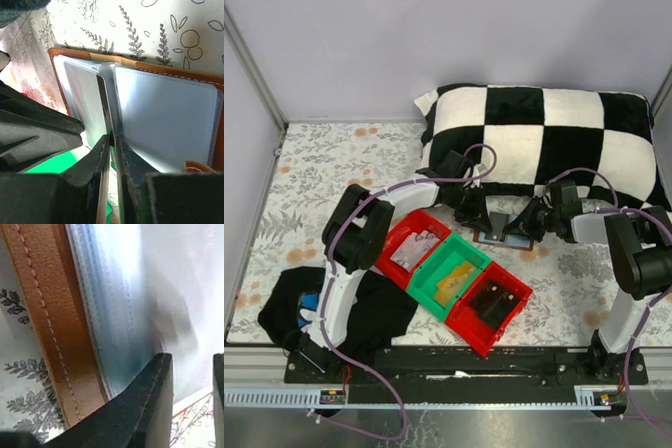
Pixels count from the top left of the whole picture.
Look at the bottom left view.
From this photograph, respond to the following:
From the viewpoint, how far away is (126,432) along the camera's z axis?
0.279ft

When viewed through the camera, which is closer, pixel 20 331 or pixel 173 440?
pixel 20 331

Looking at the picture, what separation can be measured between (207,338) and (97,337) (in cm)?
4.2

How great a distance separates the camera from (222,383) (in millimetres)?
111

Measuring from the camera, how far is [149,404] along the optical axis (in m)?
0.099

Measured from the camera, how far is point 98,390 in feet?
0.479

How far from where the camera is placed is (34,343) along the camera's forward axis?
13.1 cm

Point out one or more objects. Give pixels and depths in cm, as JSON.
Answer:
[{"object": "raised pale leaf", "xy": [205, 233], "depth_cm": 12.9}]

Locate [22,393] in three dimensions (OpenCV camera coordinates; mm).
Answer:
(-23, 15, 137)

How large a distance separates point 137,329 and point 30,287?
0.033 metres

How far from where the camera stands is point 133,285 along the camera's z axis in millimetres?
126

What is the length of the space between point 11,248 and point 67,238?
0.013m

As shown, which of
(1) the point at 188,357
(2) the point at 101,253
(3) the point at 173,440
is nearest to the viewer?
(2) the point at 101,253

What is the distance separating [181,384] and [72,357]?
0.147 ft

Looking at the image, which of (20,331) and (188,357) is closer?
(20,331)

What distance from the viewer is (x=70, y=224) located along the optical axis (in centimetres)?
11.0

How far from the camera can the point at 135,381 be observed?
4.58 inches

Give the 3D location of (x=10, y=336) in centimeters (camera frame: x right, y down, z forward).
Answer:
(-2.4, 0.0, 12.6)
